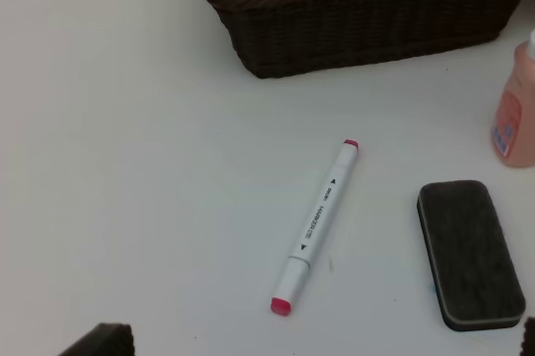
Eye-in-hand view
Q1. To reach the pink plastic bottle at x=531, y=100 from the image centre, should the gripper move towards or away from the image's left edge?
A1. Away from.

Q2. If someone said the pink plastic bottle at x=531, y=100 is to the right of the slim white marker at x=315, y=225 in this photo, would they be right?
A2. Yes.

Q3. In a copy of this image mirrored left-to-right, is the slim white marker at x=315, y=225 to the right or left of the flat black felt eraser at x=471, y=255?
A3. Right.

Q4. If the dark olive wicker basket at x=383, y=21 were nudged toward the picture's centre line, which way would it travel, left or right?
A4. Left.

